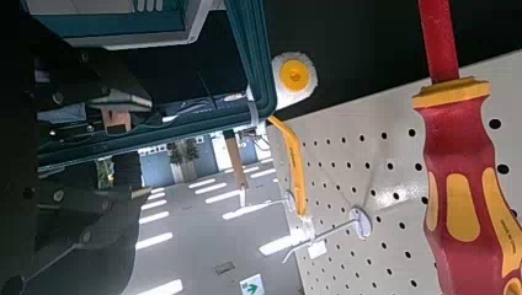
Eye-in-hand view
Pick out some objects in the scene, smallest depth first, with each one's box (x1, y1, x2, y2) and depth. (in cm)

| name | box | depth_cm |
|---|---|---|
| red yellow screwdriver | [414, 0, 522, 295] | 10.0 |
| white pegboard | [268, 52, 522, 295] | 27.0 |
| white metal pegboard hook | [282, 208, 373, 263] | 29.9 |

